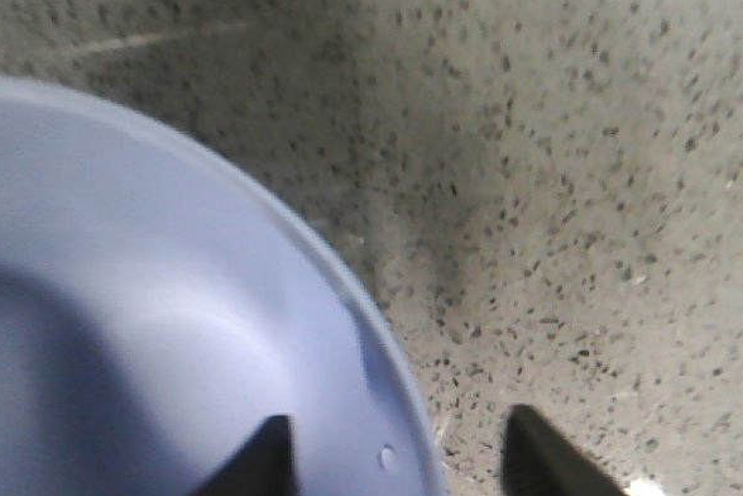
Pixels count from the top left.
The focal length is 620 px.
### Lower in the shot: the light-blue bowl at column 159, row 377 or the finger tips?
The finger tips

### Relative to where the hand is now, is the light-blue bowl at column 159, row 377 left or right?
Left

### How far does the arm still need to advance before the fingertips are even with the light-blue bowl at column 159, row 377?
4.8 centimetres

